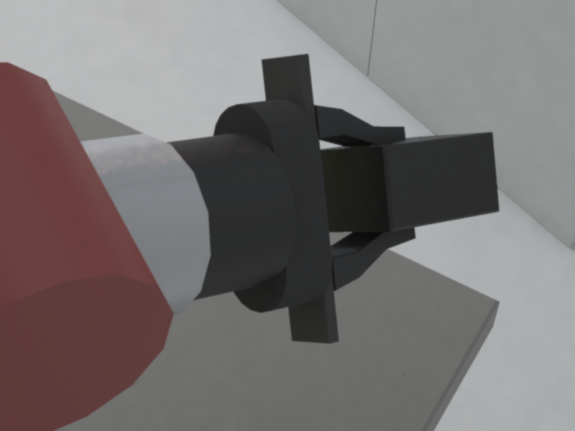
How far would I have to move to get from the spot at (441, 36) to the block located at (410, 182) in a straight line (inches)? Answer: roughly 50.6 inches
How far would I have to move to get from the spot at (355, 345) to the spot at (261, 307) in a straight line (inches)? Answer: roughly 8.3 inches
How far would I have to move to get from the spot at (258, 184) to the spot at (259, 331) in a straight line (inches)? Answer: roughly 10.0 inches
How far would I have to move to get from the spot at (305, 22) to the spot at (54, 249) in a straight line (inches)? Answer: roughly 66.4 inches
